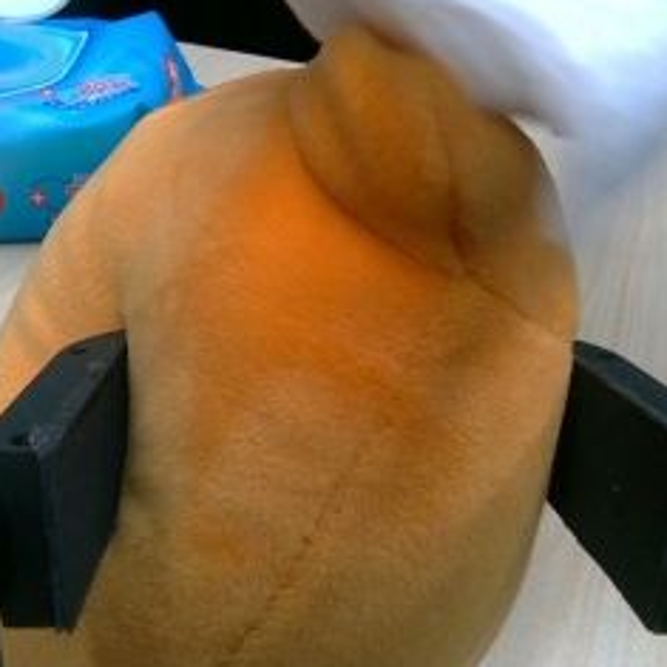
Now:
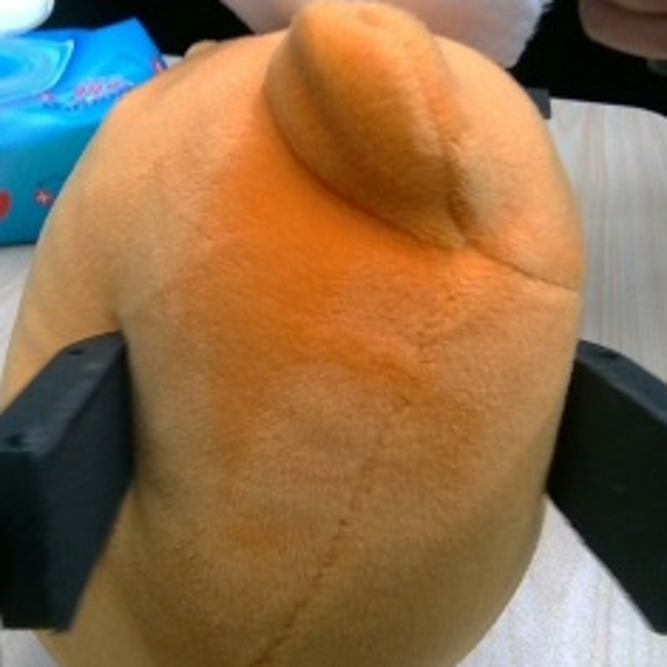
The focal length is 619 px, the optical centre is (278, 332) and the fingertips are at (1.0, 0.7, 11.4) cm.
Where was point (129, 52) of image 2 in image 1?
[141, 49]
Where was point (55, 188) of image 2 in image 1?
[53, 188]
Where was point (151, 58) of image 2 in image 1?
[164, 55]
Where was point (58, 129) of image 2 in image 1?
[56, 129]
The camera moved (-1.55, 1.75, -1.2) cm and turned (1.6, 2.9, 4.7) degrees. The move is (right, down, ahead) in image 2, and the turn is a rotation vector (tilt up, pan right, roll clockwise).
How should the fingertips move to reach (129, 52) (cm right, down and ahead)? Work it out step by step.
In image 1: (141, 49)
Lens distortion: small
Corrected for the turn = (141, 49) rotated by (-1.6, -2.9, -4.7) degrees = (87, 79)
Disparity in x = 87 − 129 = -42 px
Pixels from centre = 87 − 278 = -191 px
Depth = (focal length × move right − pixels from centre × move ahead) ÷ disparity = (619 × (-1.55) − (-191) × (-1.2)) ÷ (-42) = (-959.45 − 229.2) ÷ (-42) = -1188.65 ÷ (-42) = 28.3 cm
Right of the camera = (x − centre x) × depth ÷ focal length = (129 − 278) × 28.3 ÷ 619 = -6.8 cm
Down from the camera = (y − centre y) × depth ÷ focal length = (52 − 332) × 28.3 ÷ 619 = -12.8 cm
Offset = (right, down, depth) − fingertips = (-6.8, -12.8, 28.3) − (1.0, 0.7, 11.4) = (-7.8, -13.5, 16.9) cm
Between the fingers? no
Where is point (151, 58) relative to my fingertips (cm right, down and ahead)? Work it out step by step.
In image 1: (164, 55)
Lens distortion: small
Corrected for the turn = (164, 55) rotated by (-1.6, -2.9, -4.7) degrees = (111, 84)
Disparity in x = 111 − 151 = -40 px
Pixels from centre = 111 − 278 = -167 px
Depth = (focal length × move right − pixels from centre × move ahead) ÷ disparity = (619 × (-1.55) − (-167) × (-1.2)) ÷ (-40) = (-959.45 − 200.4) ÷ (-40) = -1159.85 ÷ (-40) = 29.0 cm
Right of the camera ≈ -6.0 cm
Down from the camera ≈ -13.0 cm
Offset = (right, down, depth) − fingertips = (-6.0, -13.0, 29.0) − (1.0, 0.7, 11.4) = (-7.0, -13.7, 17.6) cm
Between the fingers? no
